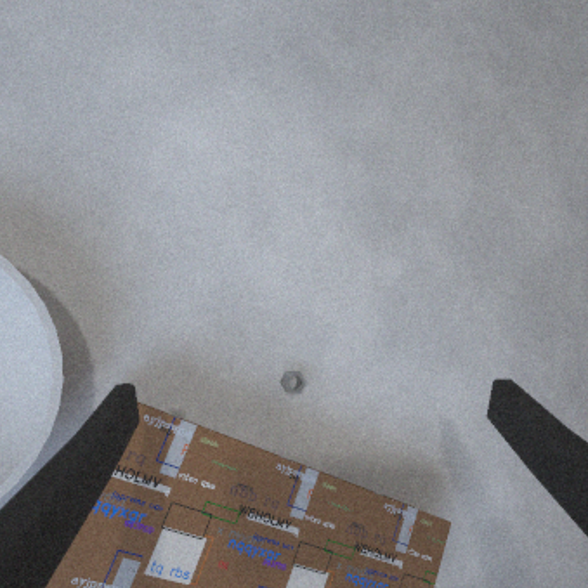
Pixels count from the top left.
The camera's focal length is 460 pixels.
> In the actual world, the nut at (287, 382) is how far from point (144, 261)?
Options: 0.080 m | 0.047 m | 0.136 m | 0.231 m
0.080 m
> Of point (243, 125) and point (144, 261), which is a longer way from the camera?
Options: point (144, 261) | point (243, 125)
point (243, 125)
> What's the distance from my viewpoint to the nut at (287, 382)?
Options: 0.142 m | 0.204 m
0.204 m
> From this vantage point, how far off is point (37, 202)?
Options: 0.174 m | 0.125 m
0.174 m
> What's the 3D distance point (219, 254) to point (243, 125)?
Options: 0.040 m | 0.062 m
0.062 m
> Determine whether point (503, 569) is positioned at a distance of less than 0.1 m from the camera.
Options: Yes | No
No
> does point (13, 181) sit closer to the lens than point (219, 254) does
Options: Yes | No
Yes
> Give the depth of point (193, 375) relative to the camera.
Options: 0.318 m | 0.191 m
0.191 m
